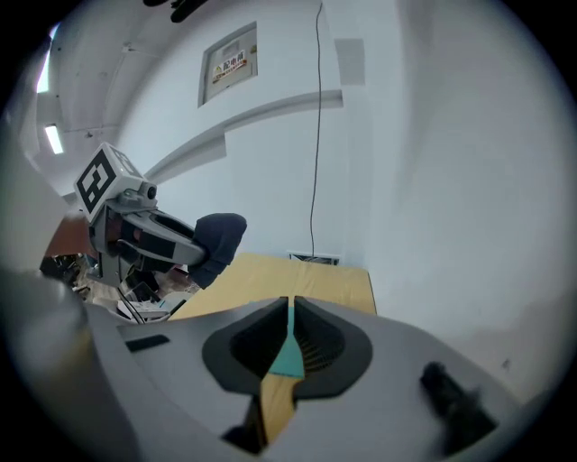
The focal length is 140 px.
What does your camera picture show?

A fisheye view past dark gripper jaws shows a tan surface in front of white walls, with a device bearing a black-and-white square marker at the left.

Between the point at x=355, y=284 and the point at x=191, y=252, what's closest to the camera?

The point at x=191, y=252.

Taking the point @ x=217, y=240 as the closer one, how much farther is the point at x=305, y=256 in mm?

~660 mm.

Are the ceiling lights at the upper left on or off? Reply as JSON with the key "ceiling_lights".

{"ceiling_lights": "on"}

Quick check: how far is the point @ x=217, y=240 from the point at x=305, y=256 in mm?

~698 mm.

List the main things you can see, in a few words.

Gripper jaws, teal-ended tool, another gripper device with a marker, tan surface, white walls, hanging cable, high window

